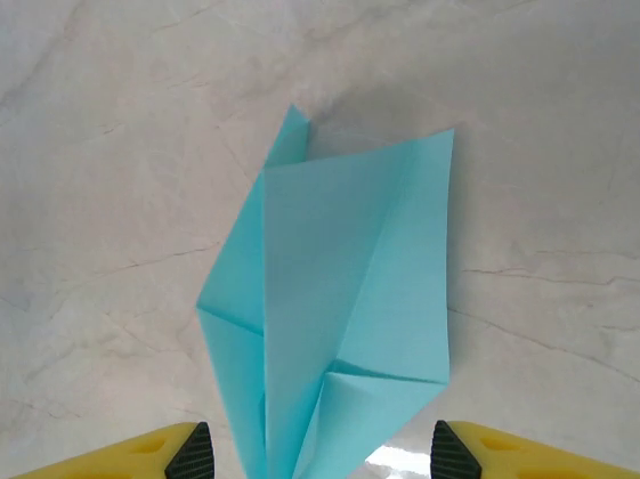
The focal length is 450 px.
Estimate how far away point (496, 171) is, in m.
0.168
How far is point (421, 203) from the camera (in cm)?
18.1
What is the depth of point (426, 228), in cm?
18.1
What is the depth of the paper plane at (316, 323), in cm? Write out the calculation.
Physical size ≈ 10.1 cm
Edges: (201, 322), (447, 325)
Apparent size = sqrt((447 - 201)^2 + (325 - 322)^2) = 246 px
Distance = focal length * physical size / apparent size = 450 * 10.1 / 246 = 18.5 cm
